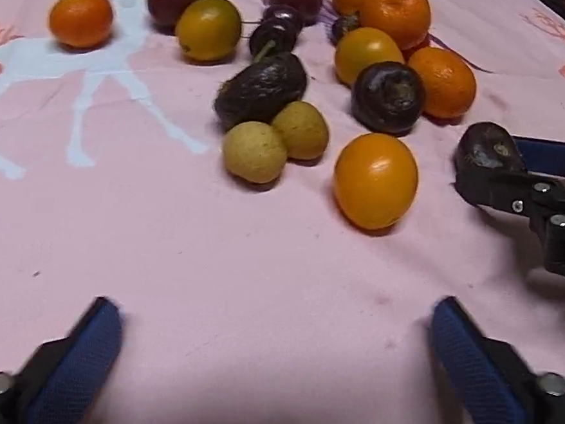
Would you say the orange fruit located at column 374, row 172 is wider than 0.05 m? Return a boolean.
False

Identify whichever of the yellow-green fruit located at column 303, row 129 and the orange fruit located at column 374, row 172 lies farther from the camera. Reply in plain English.
The yellow-green fruit is the more distant one.

Along the viewing direction, how far away is the dark fruit located at column 389, row 94? Reply in plain English.
Roughly 0.185 m.

